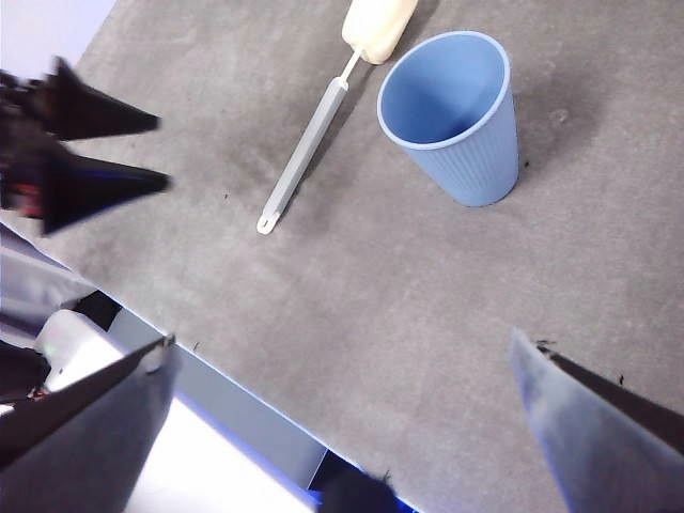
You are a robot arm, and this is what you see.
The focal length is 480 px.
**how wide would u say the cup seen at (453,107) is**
8.0 cm

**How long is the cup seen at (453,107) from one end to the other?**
11.6 cm

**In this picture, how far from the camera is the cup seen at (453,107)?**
35.5 cm

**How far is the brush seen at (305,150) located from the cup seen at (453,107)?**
16.4 cm

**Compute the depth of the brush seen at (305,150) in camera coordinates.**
46.6 cm

